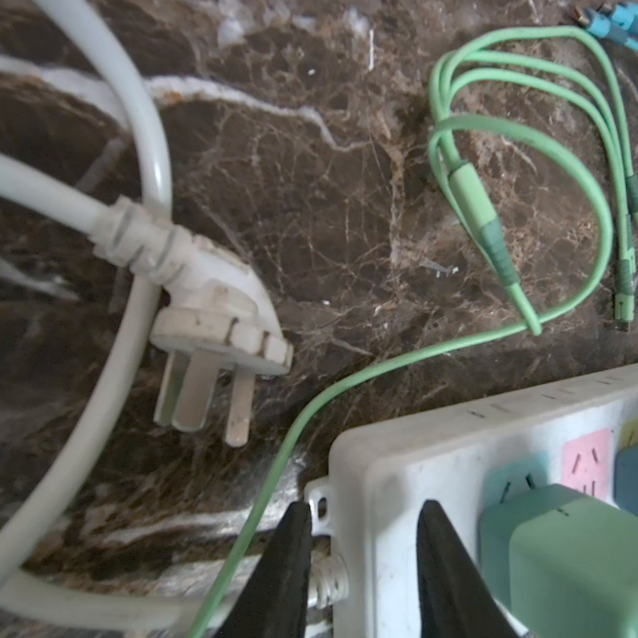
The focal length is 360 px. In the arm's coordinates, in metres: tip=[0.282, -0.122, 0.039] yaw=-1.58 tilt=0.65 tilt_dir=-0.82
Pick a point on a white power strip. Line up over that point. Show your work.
White power strip: at (437, 459)
Going straight down, the gripper lands at: (354, 510)
Gap right in the image ≈ 0.026 m
Gap up in the image ≈ 0.009 m
Image right, in the arm's axes = (cos(yaw), sin(yaw)) = (cos(-1.58), sin(-1.58)) = (-0.009, -1.000)
Image up, in the arm's axes = (-sin(yaw), cos(yaw)) = (1.000, -0.009)
Move = gap right · image right + gap up · image up = 0.026 · (-0.009, -1.000) + 0.009 · (1.000, -0.009) = (0.009, -0.026) m
Goal = tip + move = (0.282, -0.122) + (0.009, -0.026) = (0.291, -0.148) m
Length of the move = √(0.009² + (-0.026)²) = 0.028 m
Lined up to begin with (within 0.02 m)? 0.028 ≥ 0.02, so no
